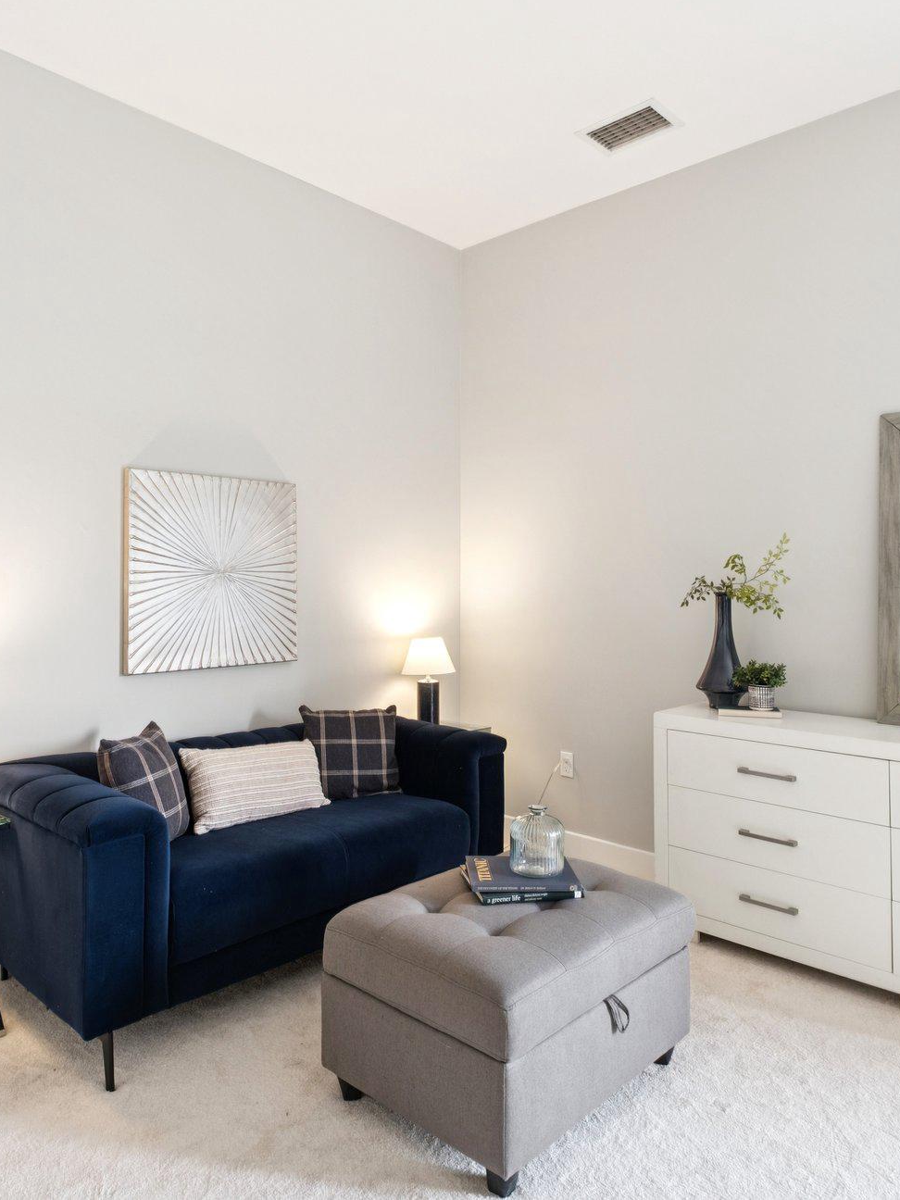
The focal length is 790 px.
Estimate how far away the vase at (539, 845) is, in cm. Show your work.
Opposite edges: (537, 803), (537, 877)
Physical size ≈ 20.5 cm
Apparent size = 877 - 803 = 74 px
Distance from the camera = focal length · physical size / apparent size = 790 · 20.5 / 74 = 218.9 cm
